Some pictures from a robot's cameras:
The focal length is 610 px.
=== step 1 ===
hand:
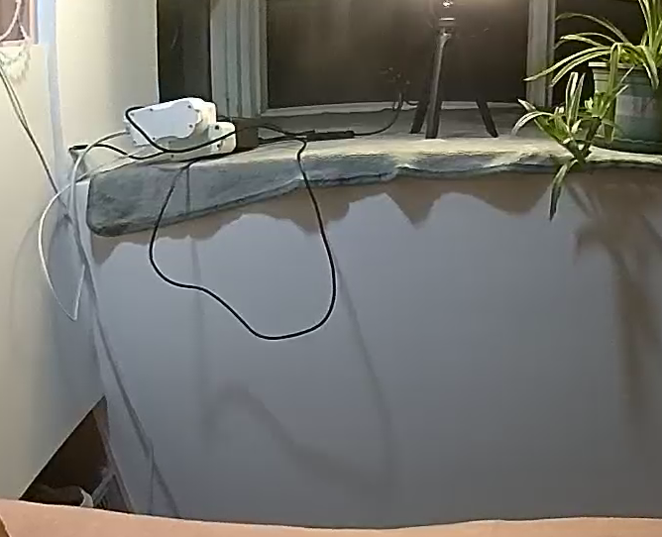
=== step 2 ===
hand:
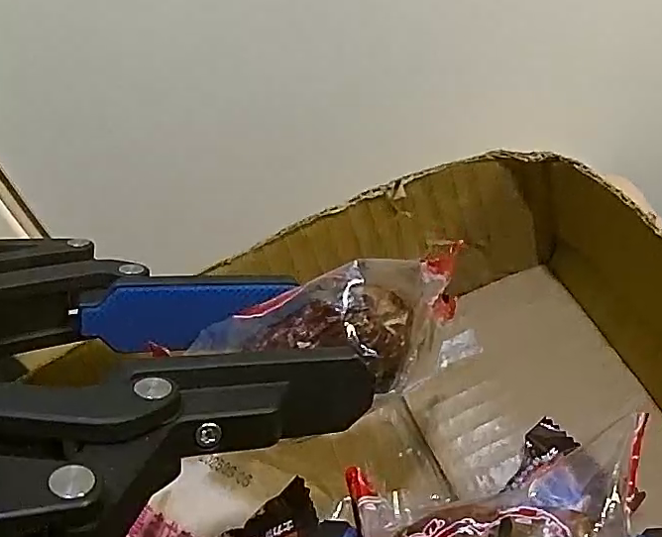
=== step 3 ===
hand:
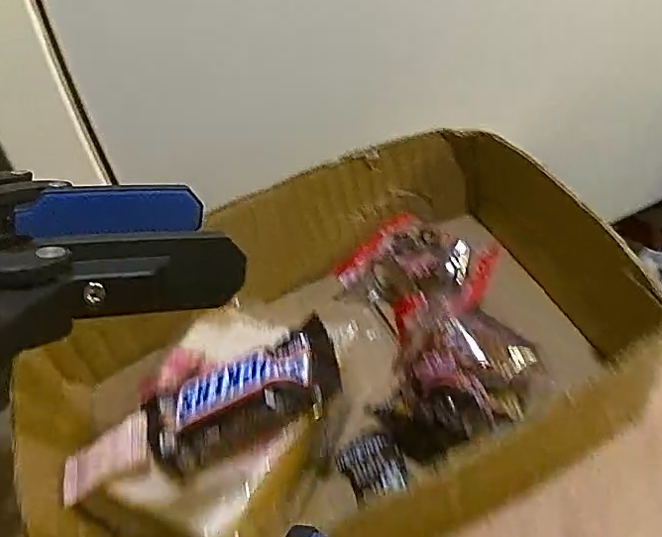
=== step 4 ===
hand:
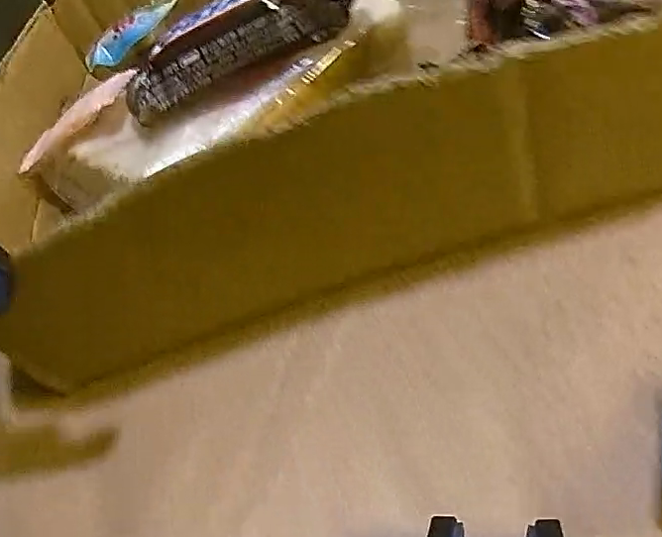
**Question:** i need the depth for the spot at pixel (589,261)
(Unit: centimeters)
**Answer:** About 14.2 cm

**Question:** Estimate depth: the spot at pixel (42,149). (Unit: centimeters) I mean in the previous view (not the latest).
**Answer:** About 26.8 cm

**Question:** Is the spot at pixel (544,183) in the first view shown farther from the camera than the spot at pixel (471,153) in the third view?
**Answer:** Yes

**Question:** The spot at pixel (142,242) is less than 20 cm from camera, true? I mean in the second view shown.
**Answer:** No

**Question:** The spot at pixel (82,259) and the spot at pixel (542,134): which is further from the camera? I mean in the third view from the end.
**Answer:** The spot at pixel (542,134)

